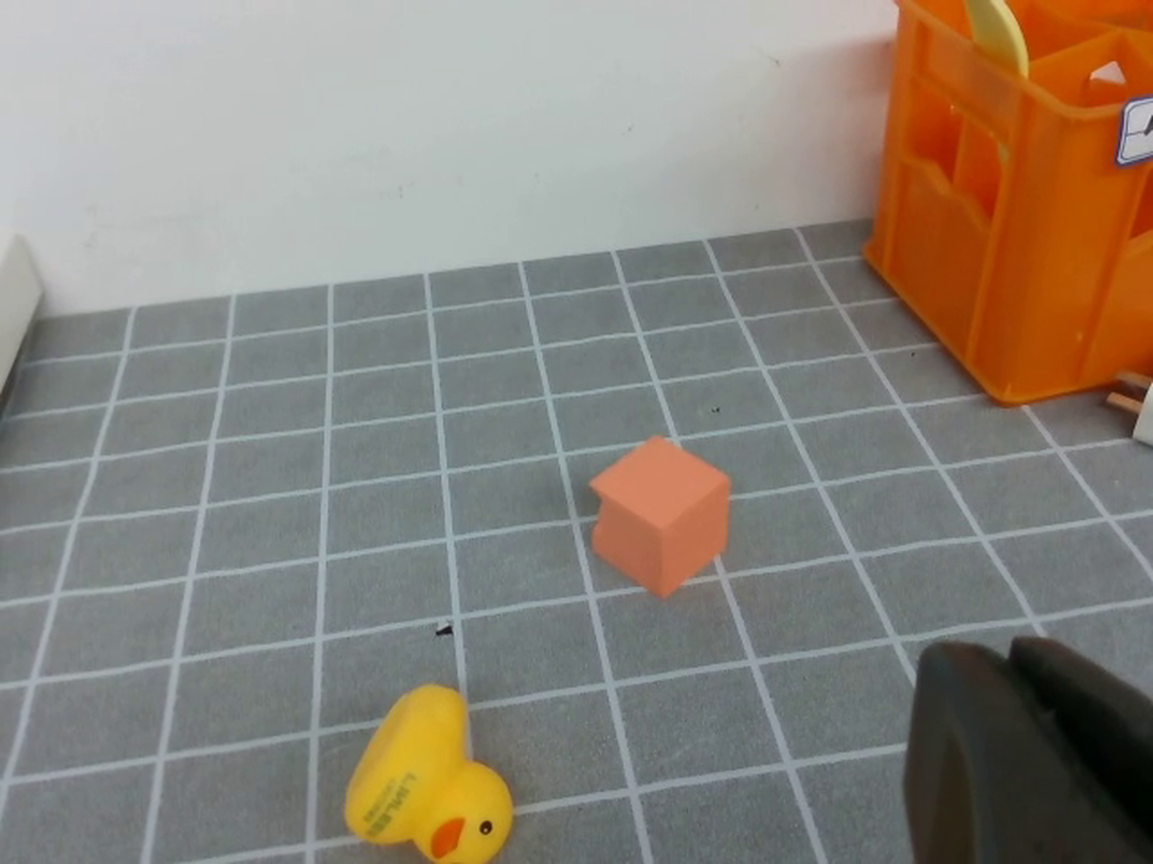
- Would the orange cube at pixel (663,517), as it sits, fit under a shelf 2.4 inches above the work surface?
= yes
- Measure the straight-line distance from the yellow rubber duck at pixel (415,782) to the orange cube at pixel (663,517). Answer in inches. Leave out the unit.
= 4.9
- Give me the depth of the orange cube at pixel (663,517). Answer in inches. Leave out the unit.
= 14.7
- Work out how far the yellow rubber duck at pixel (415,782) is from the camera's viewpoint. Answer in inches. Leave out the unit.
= 11.8
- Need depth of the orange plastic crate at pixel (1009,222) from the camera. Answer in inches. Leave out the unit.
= 16.5
